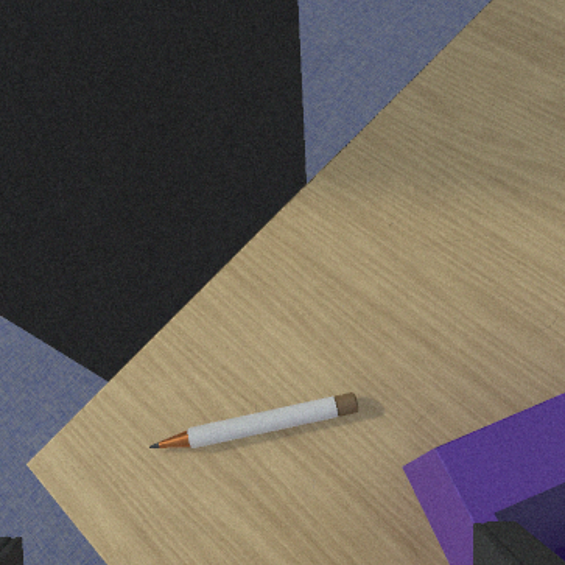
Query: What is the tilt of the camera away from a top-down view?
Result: 25 deg
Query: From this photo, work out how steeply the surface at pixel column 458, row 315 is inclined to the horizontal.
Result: 0 deg
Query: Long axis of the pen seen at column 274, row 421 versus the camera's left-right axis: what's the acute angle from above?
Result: 12 deg
